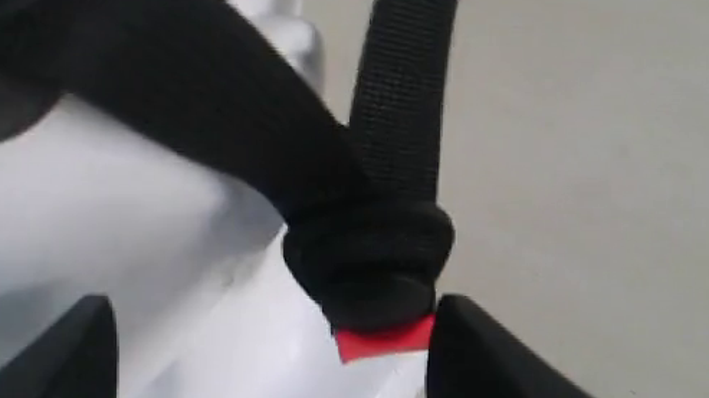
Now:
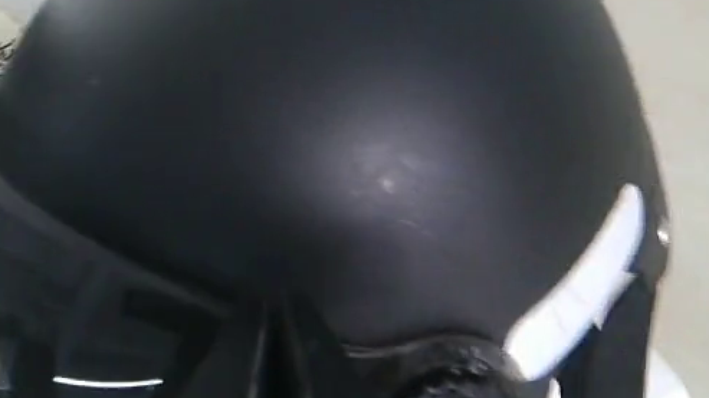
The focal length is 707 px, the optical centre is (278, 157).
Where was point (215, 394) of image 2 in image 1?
on the gripper
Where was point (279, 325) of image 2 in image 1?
on the gripper
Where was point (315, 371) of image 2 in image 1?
on the gripper
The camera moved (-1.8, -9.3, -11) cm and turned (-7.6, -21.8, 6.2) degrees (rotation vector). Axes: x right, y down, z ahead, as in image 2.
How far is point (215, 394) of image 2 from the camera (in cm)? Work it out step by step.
Match in image 1: it moves with the camera, so can't triangulate
Estimated depth: about 8.5 cm
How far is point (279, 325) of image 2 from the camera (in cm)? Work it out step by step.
Match in image 1: it moves with the camera, so can't triangulate
Estimated depth: about 10.4 cm
